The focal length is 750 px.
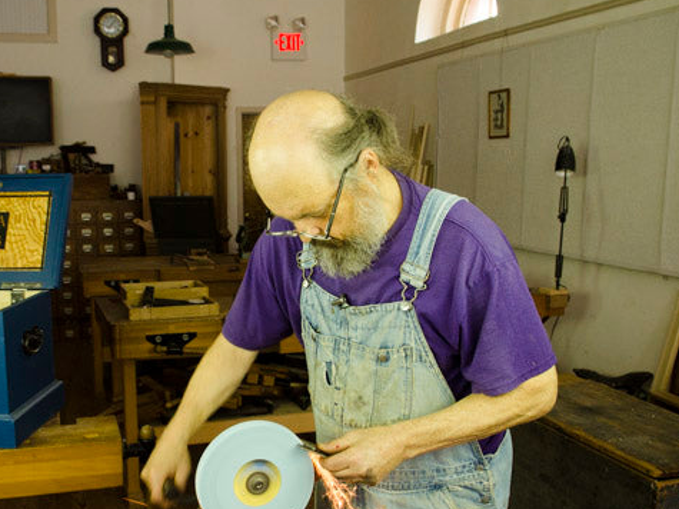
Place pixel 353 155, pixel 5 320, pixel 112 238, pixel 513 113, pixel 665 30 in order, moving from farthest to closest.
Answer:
1. pixel 112 238
2. pixel 513 113
3. pixel 665 30
4. pixel 5 320
5. pixel 353 155

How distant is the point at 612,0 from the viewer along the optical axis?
4.66 meters

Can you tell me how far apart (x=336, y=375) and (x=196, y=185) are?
707 centimetres

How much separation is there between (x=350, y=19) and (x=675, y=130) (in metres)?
5.25

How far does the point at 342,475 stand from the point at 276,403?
257cm

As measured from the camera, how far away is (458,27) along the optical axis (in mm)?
6730

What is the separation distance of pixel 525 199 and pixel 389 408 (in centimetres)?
413

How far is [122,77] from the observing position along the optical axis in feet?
26.8

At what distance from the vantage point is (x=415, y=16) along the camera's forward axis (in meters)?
7.04

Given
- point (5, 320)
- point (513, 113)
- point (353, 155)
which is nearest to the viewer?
point (353, 155)

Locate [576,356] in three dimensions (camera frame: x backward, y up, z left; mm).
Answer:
(-5038, -671, -1537)

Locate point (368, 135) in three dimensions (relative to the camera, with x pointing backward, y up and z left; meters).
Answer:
(-1.43, 0.22, -0.05)

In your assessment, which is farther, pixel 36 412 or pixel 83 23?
pixel 83 23

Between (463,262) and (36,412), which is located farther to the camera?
(36,412)

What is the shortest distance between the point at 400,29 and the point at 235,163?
2464mm

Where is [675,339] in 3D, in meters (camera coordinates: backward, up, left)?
(-4.20, -0.46, -1.79)

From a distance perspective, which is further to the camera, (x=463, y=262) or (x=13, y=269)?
(x=13, y=269)

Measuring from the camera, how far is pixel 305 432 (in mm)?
3977

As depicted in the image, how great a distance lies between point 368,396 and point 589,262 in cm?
369

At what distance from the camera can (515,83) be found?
217 inches

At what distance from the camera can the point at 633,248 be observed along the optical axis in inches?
177

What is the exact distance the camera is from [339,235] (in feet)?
4.70

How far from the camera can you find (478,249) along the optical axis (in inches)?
54.7
